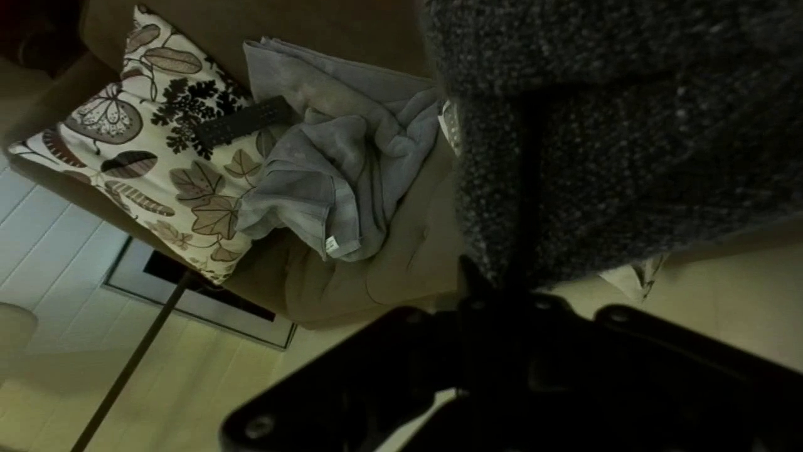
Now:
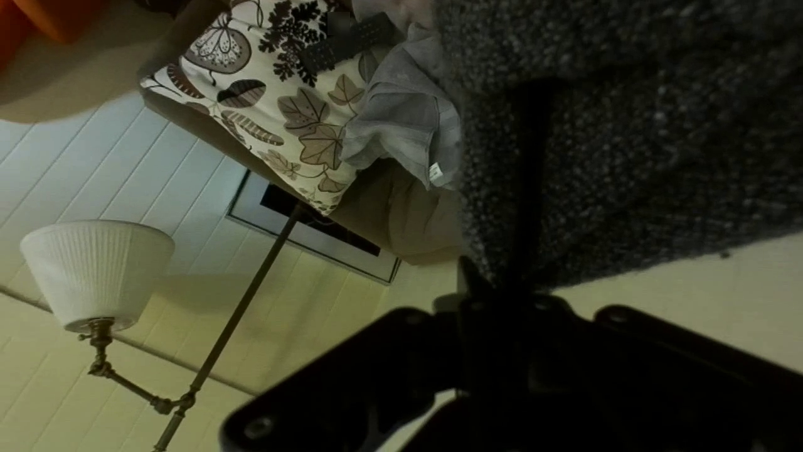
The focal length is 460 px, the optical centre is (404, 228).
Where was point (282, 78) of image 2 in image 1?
[175, 150]
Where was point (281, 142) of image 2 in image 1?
[172, 212]
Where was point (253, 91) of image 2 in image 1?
[143, 162]
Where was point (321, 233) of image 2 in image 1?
[212, 300]
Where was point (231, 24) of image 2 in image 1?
[121, 95]
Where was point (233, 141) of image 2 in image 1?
[117, 210]
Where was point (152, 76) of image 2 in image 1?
[23, 143]
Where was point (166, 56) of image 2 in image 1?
[41, 121]
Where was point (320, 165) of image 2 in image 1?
[213, 235]
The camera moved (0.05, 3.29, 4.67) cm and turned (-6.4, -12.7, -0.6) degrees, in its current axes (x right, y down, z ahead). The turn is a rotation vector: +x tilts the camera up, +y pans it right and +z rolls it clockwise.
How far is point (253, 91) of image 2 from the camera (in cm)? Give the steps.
In image 1: (143, 162)
Lens distortion: small
Without the rotation = (143, 162) rotated by (6.4, 12.7, 0.6) degrees = (261, 115)
Disparity in y = 115 - 91 = 24 px
Pixels from centre = 115 - 228 = -113 px
Depth = (focal length · move down - pixels from centre · move ahead) / disparity = (460 · 3.29 - (-113) · 4.67) / 24 = (1513.4 - (-527.71)) / 24 = 2041.11 / 24 = 85.0 cm
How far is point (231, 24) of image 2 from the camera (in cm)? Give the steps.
In image 1: (121, 95)
Lens distortion: small
Without the rotation = (121, 95) rotated by (6.4, 12.7, 0.6) degrees = (241, 52)
Disparity in y = 52 - 24 = 28 px
Pixels from centre = 52 - 228 = -176 px
Depth = (focal length · move down - pixels from centre · move ahead) / disparity = (460 · 3.29 - (-176) · 4.67) / 28 = (1513.4 - (-821.92)) / 28 = 2335.32 / 28 = 83.4 cm
